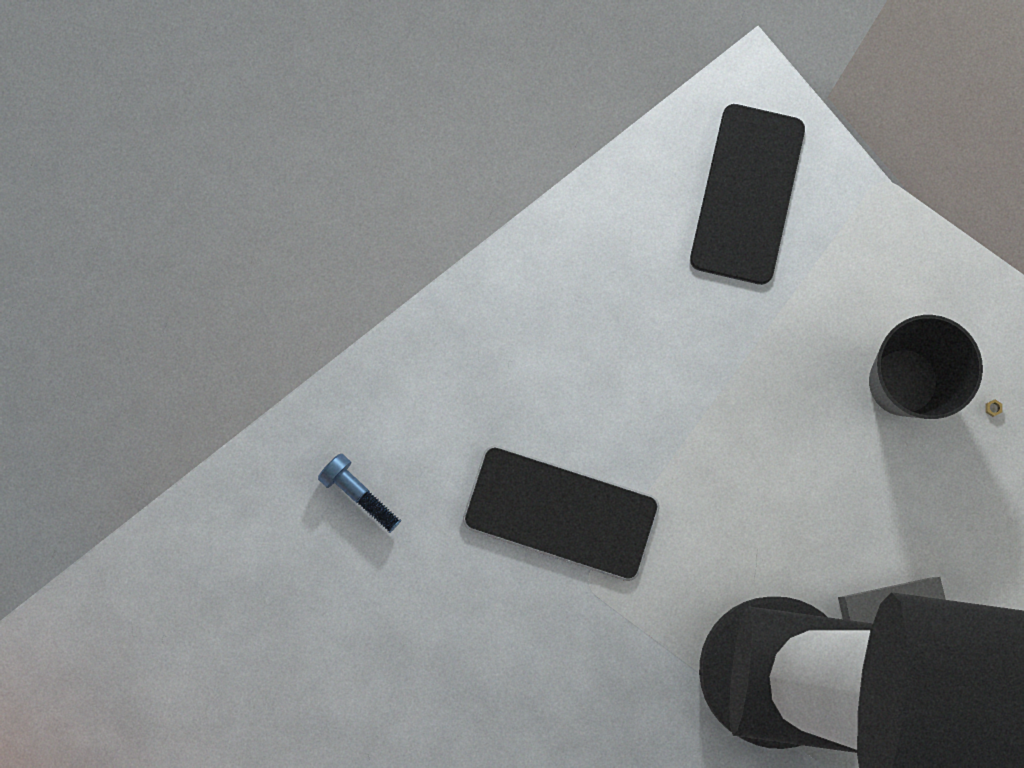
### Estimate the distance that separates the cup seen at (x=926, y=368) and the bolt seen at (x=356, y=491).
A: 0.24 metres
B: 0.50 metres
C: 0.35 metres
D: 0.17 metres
B: 0.50 metres

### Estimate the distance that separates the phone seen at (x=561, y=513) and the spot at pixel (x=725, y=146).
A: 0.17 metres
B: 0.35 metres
B: 0.35 metres

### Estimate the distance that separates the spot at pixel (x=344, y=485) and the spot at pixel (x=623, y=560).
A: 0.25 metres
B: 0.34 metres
A: 0.25 metres

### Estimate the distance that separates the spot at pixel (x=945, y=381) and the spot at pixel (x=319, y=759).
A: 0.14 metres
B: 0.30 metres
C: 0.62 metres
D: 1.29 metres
C: 0.62 metres

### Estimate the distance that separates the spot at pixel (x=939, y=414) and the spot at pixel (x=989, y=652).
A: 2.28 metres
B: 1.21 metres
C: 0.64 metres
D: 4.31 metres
C: 0.64 metres

